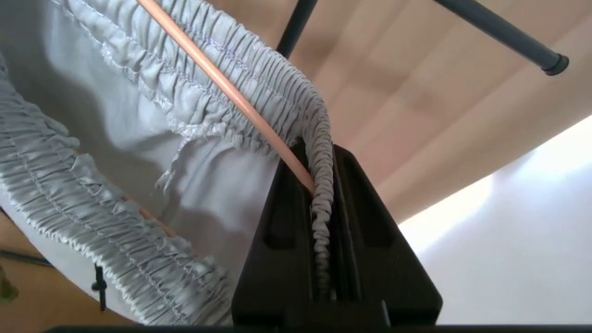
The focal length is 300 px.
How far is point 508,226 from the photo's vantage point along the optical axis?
0.767 m

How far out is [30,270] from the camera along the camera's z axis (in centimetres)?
85.5

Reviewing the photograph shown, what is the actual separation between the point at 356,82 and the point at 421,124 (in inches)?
8.84

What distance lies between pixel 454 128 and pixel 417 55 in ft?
0.845

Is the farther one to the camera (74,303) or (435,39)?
(74,303)

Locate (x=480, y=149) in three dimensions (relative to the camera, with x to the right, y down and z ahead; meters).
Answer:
(0.505, -0.049, 0.814)

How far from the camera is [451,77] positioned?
2.204 ft

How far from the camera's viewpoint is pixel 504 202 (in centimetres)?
78.1

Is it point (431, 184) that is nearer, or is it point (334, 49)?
point (334, 49)

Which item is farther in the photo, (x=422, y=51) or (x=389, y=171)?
(x=389, y=171)

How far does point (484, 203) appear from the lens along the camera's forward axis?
823 millimetres

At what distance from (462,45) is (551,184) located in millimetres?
403

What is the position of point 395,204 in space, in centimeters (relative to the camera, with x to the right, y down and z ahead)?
(36.2, 13.4, 107.7)

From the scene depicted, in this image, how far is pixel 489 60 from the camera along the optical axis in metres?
0.636

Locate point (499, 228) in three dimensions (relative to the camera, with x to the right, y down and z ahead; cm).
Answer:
(53.6, 15.8, 78.4)

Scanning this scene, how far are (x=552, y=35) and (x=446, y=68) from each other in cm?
19.2

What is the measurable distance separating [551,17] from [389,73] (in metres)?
0.299

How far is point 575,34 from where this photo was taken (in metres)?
0.579

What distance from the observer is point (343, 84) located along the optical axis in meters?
0.714

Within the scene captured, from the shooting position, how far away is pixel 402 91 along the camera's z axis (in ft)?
2.337

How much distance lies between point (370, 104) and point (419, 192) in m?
0.415
